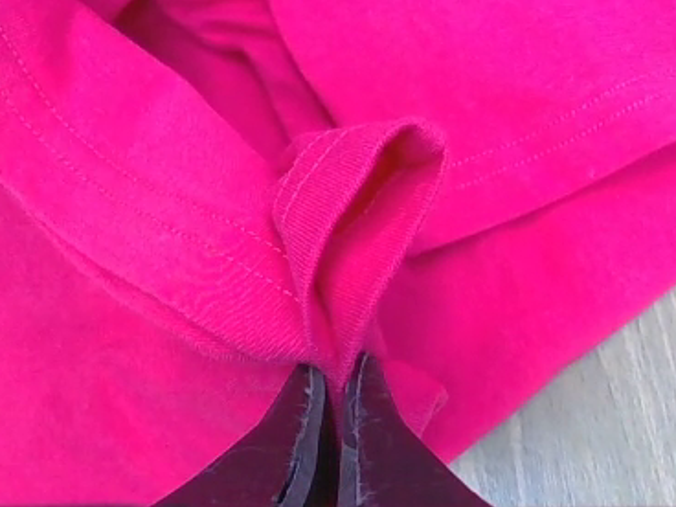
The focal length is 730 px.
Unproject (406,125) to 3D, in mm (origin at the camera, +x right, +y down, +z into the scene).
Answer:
(13, -24, 136)

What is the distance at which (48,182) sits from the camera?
0.515 ft

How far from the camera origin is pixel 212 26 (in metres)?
0.23

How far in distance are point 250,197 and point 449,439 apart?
0.12m

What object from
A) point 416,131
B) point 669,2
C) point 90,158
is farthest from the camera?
point 669,2

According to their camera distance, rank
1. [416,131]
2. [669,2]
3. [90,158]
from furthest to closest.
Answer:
1. [669,2]
2. [90,158]
3. [416,131]

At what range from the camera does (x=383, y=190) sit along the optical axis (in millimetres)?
142

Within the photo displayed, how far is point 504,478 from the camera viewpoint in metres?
0.23

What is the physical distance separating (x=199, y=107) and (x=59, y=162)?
0.106ft

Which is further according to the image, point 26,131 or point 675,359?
point 675,359

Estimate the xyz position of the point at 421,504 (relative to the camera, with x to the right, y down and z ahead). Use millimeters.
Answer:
(9, 26, 75)

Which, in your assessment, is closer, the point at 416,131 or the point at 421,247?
the point at 416,131

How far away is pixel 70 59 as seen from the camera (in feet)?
0.54

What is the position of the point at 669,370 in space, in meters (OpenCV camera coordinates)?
(0.108, 0.038, 0.230)

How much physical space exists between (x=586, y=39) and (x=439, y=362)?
113 mm

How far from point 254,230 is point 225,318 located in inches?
0.73

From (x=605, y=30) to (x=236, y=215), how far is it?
0.15 metres

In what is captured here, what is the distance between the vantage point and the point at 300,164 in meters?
0.14

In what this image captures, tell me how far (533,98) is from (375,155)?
112 millimetres

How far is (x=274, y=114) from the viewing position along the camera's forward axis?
0.773ft

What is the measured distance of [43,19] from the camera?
164 mm

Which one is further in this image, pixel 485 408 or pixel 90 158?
pixel 485 408

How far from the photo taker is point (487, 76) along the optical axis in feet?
0.75
